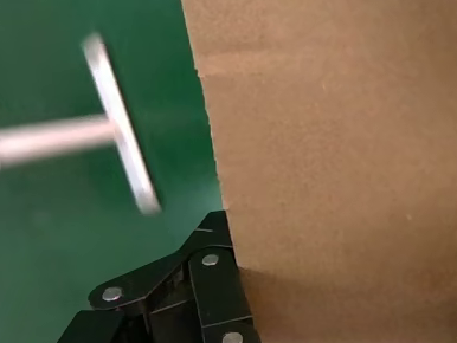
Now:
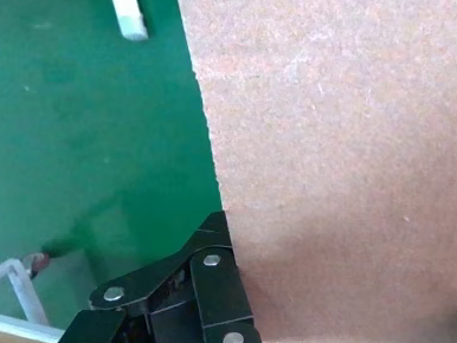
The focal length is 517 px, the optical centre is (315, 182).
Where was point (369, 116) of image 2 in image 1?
moved
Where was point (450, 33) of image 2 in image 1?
moved
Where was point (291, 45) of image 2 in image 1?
moved
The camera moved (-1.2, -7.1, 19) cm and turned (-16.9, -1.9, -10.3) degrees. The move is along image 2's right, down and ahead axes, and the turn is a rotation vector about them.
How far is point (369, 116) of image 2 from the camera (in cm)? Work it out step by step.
In image 1: it moved, so can't triangulate
Depth ~ 10.6 cm
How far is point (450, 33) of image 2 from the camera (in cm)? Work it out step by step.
In image 1: it moved, so can't triangulate
Depth ~ 9.7 cm
